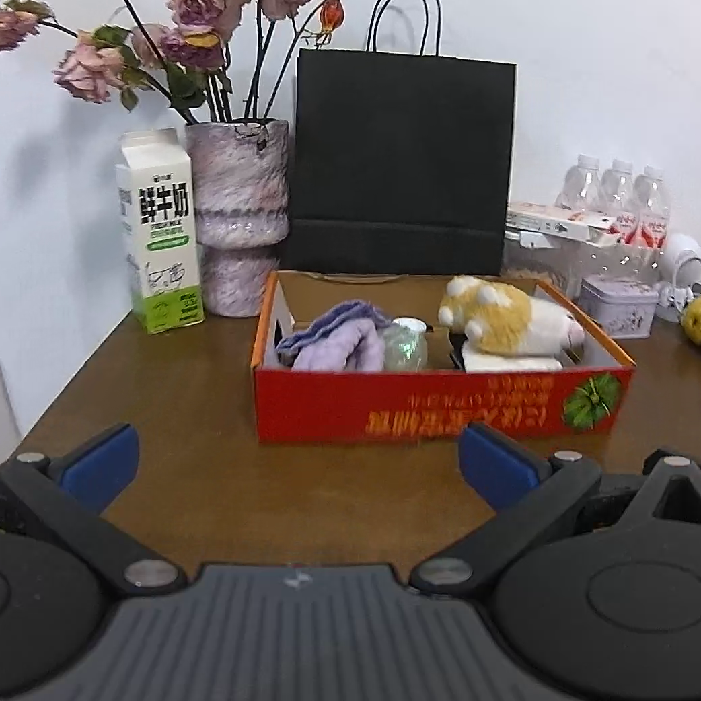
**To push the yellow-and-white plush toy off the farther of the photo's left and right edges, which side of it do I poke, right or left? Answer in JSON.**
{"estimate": "right"}

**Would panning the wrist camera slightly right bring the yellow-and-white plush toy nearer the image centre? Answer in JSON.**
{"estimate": "yes"}

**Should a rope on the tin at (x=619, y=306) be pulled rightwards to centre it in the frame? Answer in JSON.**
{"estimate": "no"}

